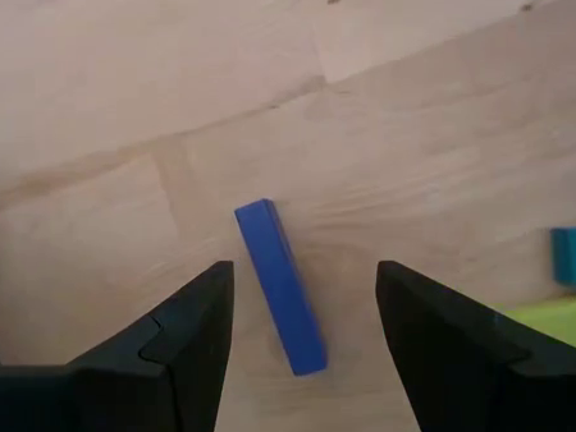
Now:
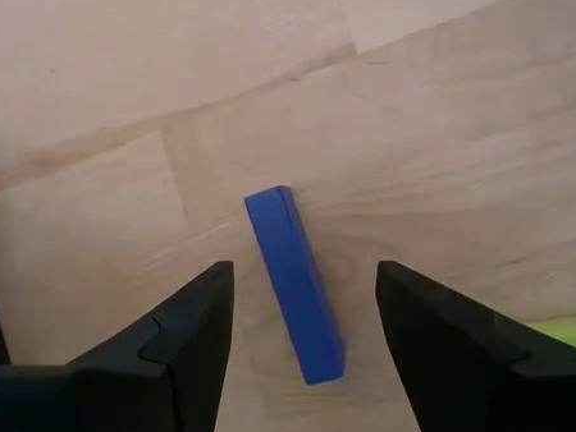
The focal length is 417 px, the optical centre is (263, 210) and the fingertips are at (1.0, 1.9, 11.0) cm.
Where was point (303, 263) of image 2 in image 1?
[289, 267]
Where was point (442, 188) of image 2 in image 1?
[405, 198]
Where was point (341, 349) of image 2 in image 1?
[323, 344]
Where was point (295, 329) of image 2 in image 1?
[283, 327]
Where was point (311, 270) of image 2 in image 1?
[296, 274]
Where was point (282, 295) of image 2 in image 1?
[270, 297]
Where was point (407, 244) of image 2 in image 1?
[379, 248]
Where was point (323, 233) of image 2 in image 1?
[303, 241]
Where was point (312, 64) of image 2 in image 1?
[290, 93]
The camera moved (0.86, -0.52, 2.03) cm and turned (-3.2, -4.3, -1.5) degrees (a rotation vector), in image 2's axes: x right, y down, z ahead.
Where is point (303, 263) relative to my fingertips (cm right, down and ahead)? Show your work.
Match in image 1: (289, 267)
Lens distortion: small
Without the rotation = (289, 267) rotated by (3.2, 4.3, 1.5) degrees = (319, 245)
Disparity in y = 245 − 263 = -18 px
Pixels from centre = 245 − 210 = 35 px
Depth = (focal length × move down − pixels from centre × move ahead) ÷ disparity = (417 × (-0.52) − 35 × 2.03) ÷ (-18) = (-216.84 − 71.05) ÷ (-18) = -287.89 ÷ (-18) = 16.0 cm
Right of the camera = (x − centre x) × depth ÷ focal length = (303 − 263) × 16.0 ÷ 417 = 1.5 cm
Down from the camera = (y − centre y) × depth ÷ focal length = (263 − 210) × 16.0 ÷ 417 = 2.0 cm
From the fingertips = (right, down, depth) − fingertips = (1.5, 2.0, 16.0) − (1.0, 1.9, 11.0) = (0.5, 0.1, 5.0) cm
Would closing now pinch that exact spot? no
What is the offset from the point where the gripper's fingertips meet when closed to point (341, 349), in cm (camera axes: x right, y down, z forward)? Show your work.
Match in image 1: (323, 344)
Lens distortion: small
Without the rotation = (323, 344) rotated by (3.2, 4.3, 1.5) degrees = (351, 322)
Disparity in y = 322 − 349 = -27 px
Pixels from centre = 322 − 210 = 112 px
Depth = (focal length × move down − pixels from centre × move ahead) ÷ disparity = (417 × (-0.52) − 112 × 2.03) ÷ (-27) = (-216.84 − 227.36) ÷ (-27) = -444.2 ÷ (-27) = 16.5 cm
Right of the camera = (x − centre x) × depth ÷ focal length = (341 − 263) × 16.5 ÷ 417 = 3.1 cm
Down from the camera = (y − centre y) × depth ÷ focal length = (349 − 210) × 16.5 ÷ 417 = 5.5 cm
From the fingertips = (right, down, depth) − fingertips = (3.1, 5.5, 16.5) − (1.0, 1.9, 11.0) = (2.1, 3.6, 5.5) cm
Would closing now pinch that exact spot? no
